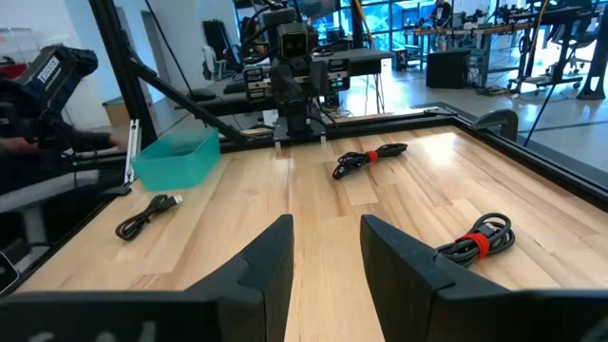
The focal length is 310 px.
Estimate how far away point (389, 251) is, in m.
0.080
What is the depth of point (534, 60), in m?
3.949
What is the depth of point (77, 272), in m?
0.391
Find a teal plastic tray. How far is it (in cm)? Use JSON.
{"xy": [174, 164], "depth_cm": 55.5}
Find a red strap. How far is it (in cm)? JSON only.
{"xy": [480, 238], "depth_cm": 31.2}
